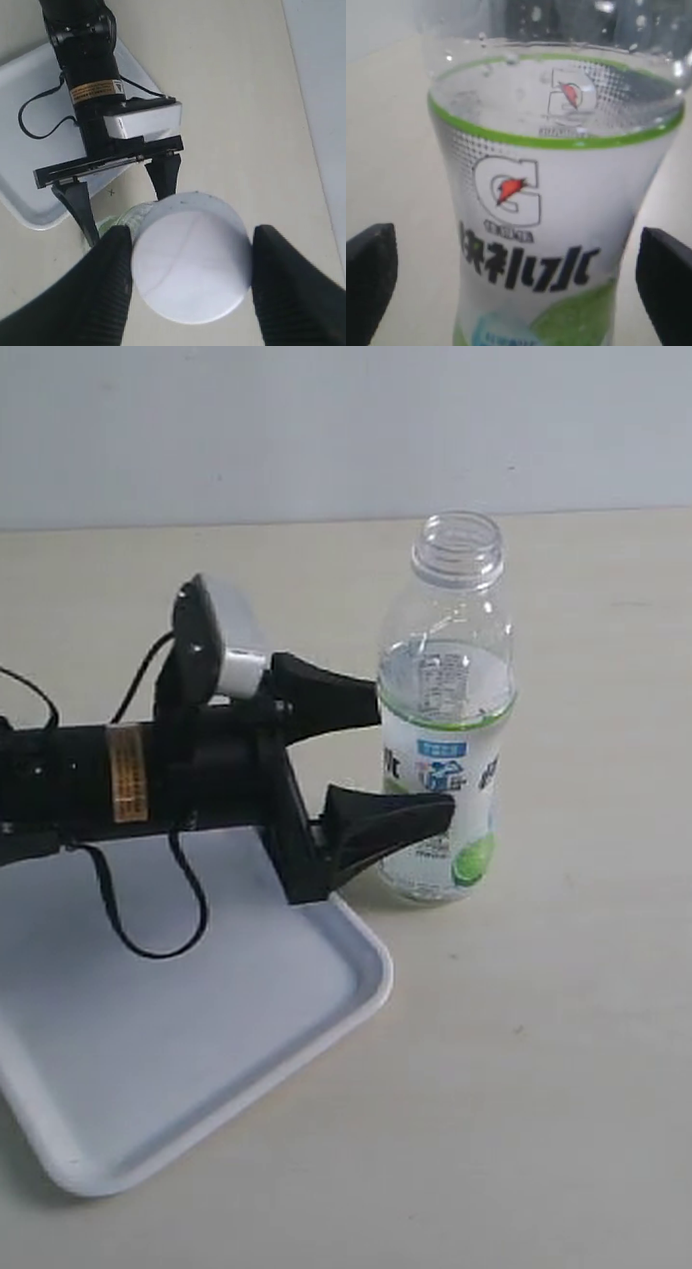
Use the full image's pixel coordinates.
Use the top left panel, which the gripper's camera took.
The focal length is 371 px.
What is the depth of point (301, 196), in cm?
63.4
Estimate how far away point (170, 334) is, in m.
0.063
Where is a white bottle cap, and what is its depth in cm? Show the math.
Pixel: (192, 256)
Edges: (191, 193), (191, 323)
Apparent size = 323 − 193 = 130 px
Actual size ≈ 3.7 cm
Depth = focal length × actual size / apparent size = 371 × 3.7 / 130 = 10.6 cm
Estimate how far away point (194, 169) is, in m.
0.557
